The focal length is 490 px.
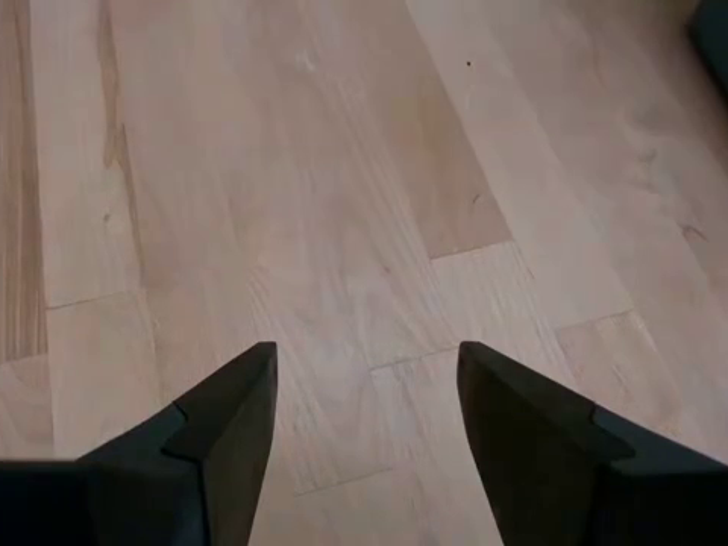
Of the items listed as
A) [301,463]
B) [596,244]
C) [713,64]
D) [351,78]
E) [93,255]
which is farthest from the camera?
[713,64]

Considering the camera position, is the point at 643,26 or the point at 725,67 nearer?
the point at 725,67

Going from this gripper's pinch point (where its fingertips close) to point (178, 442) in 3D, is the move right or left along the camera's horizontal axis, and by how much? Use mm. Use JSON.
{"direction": "left", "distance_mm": 25}

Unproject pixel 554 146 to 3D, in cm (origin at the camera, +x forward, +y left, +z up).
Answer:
(29.4, -10.9, 7.3)

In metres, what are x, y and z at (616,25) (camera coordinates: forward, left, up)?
(0.342, -0.168, 0.166)

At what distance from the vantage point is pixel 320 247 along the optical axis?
0.249 metres

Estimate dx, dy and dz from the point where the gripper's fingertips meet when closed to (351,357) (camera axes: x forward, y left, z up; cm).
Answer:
(12.0, 0.7, -2.0)

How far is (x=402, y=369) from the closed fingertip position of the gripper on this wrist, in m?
0.124

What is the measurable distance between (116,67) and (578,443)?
1.022 ft

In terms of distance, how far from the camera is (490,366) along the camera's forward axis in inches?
3.60

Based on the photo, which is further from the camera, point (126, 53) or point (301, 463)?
point (126, 53)

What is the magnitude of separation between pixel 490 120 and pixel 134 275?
0.217 meters

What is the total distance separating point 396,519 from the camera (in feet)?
0.671

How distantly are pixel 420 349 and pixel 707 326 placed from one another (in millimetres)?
148

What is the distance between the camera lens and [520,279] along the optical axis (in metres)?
0.257

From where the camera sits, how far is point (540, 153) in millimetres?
290

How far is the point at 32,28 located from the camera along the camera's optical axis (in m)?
0.284

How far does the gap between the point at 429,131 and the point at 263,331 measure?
0.494 ft

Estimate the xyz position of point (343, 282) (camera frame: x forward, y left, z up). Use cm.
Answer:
(24.3, 1.1, -0.5)

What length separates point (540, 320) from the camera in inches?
9.80

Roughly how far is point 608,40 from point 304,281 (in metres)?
0.264

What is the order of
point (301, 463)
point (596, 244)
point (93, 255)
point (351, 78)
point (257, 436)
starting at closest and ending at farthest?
1. point (257, 436)
2. point (301, 463)
3. point (93, 255)
4. point (596, 244)
5. point (351, 78)

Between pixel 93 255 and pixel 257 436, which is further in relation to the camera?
pixel 93 255

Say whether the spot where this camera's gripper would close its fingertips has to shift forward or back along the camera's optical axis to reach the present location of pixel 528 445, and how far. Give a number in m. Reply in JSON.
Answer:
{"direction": "back", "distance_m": 0.033}

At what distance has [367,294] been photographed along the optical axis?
24.2 centimetres

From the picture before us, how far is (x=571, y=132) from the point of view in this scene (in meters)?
0.300

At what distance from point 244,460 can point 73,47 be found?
12.06 inches
